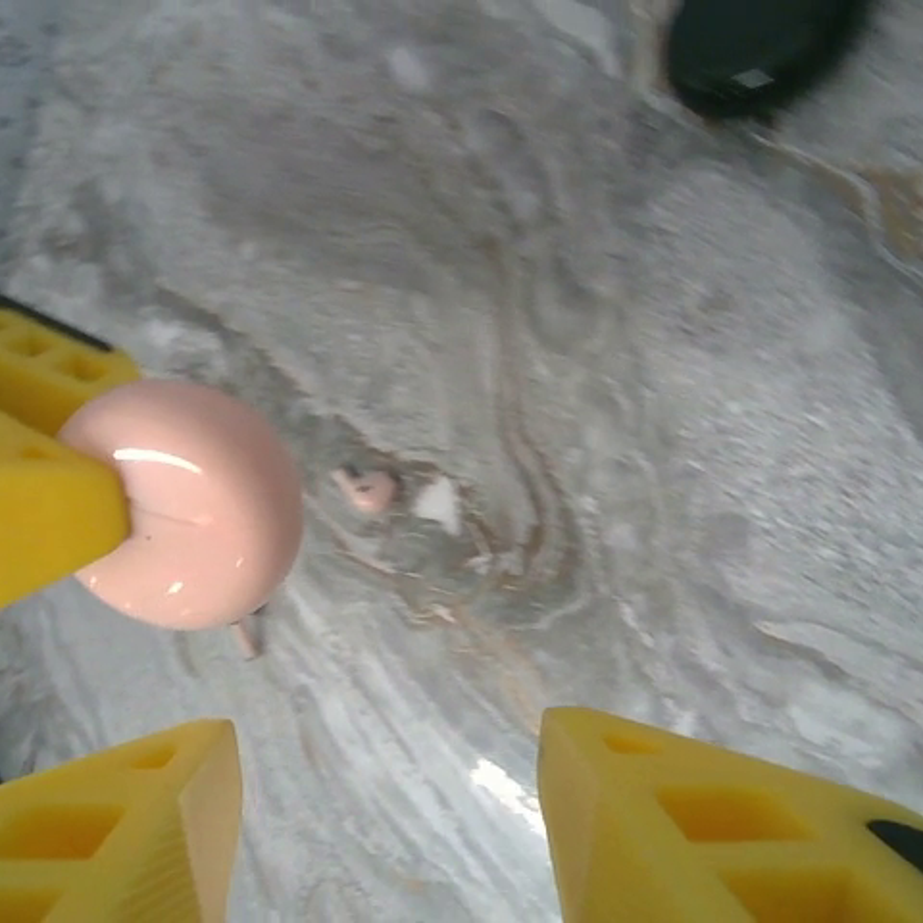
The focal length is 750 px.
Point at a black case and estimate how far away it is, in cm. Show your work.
Position in the image: (762, 49)
Edges: (662, 59), (831, 59)
Size in pixels = 831 - 662 = 169 px
True size ≈ 4.3 cm
Depth = focal length · true size / size in pixels = 750 · 4.3 / 169 = 19.1 cm
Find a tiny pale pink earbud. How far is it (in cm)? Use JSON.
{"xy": [366, 489], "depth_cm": 27.7}
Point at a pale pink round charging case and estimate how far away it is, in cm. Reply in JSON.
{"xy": [189, 504], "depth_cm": 12.8}
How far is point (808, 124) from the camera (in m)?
0.192
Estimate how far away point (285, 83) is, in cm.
36.4
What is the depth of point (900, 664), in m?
0.164
